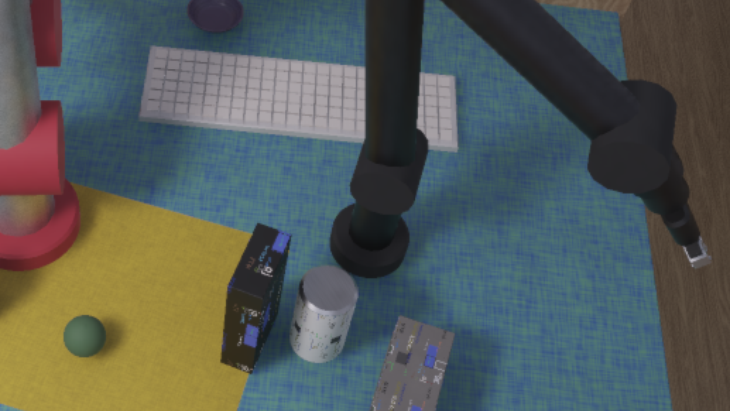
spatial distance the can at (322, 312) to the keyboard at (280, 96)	0.41 metres
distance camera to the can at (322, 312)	1.18 metres
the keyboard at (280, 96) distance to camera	1.48 metres
